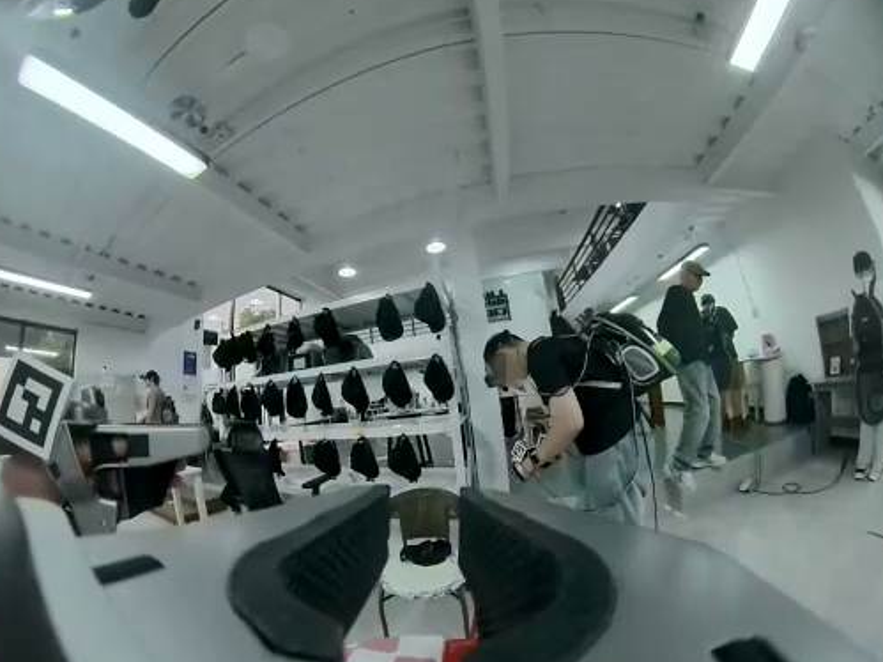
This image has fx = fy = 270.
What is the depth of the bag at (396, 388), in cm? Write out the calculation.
Physical span ≈ 23.7 cm
Edges: (387, 367), (404, 406)
Apparent span = √((404 - 387)² + (406 - 367)²) = 43 px
Depth = focal length × physical span / apparent span = 270 × 23.7 / 43 = 148.8 cm
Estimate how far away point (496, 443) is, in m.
1.75
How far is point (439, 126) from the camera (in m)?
1.46
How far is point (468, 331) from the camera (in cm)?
187.8
